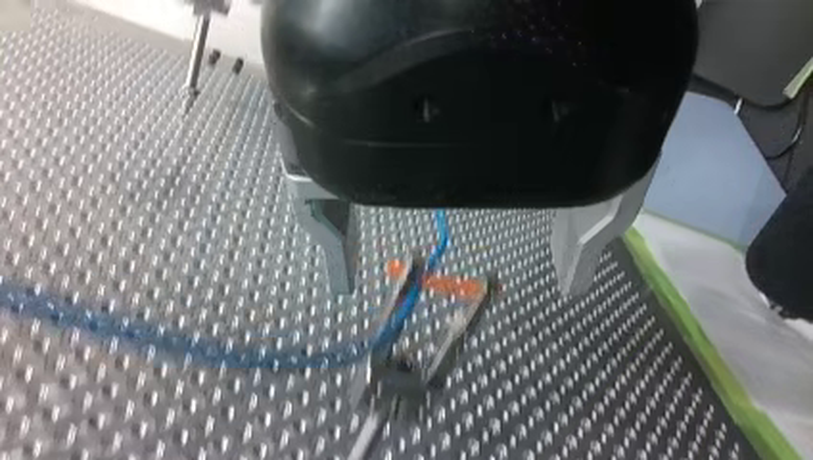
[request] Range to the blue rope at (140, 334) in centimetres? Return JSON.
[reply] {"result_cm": 33.8}
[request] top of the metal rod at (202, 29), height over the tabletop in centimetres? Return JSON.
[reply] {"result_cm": 8.0}
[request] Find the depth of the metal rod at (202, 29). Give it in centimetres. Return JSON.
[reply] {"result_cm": 59.0}
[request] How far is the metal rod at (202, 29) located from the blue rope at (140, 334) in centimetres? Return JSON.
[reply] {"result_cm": 37.2}
